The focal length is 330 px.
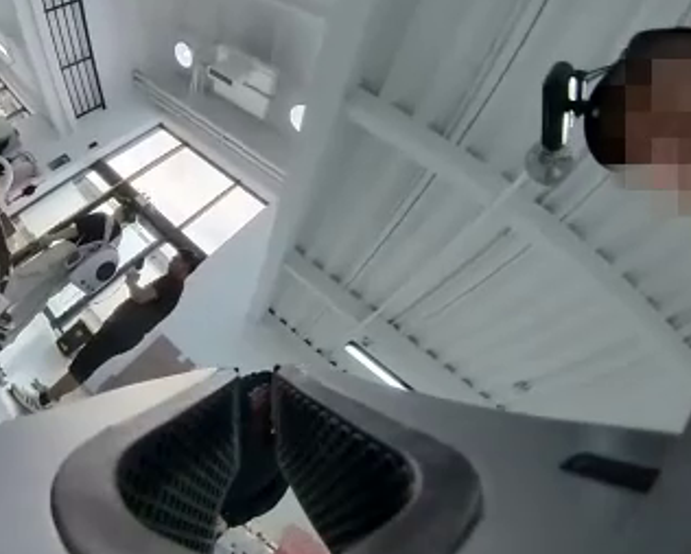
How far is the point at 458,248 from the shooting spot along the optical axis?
2291 millimetres

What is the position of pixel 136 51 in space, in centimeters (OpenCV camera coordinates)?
(-446.5, -499.1, 521.1)

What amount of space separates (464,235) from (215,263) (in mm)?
3997

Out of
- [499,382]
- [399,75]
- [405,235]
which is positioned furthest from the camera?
[499,382]

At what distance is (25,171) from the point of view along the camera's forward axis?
398.3cm

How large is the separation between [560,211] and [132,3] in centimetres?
788.9

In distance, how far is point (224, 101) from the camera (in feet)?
19.605

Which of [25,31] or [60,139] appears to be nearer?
[25,31]

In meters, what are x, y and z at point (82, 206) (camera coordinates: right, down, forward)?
(-4.882, -1.168, 4.783)

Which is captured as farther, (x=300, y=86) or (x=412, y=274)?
(x=300, y=86)

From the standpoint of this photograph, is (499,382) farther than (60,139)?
No

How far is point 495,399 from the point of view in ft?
10.928

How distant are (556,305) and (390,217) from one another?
1.288 meters

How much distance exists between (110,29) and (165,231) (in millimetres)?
4531

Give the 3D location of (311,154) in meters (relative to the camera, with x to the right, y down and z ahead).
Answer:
(-0.196, -0.780, 2.008)

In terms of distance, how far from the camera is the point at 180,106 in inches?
221.88

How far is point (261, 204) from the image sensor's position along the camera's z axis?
241.83 inches

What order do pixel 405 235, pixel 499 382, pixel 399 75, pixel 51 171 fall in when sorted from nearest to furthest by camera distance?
pixel 399 75 < pixel 405 235 < pixel 499 382 < pixel 51 171

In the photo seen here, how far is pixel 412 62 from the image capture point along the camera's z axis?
153.1 centimetres

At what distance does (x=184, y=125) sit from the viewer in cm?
600.4

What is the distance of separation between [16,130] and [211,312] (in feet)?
18.543

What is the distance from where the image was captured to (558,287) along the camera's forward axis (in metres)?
2.104

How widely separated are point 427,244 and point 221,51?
17.251 ft
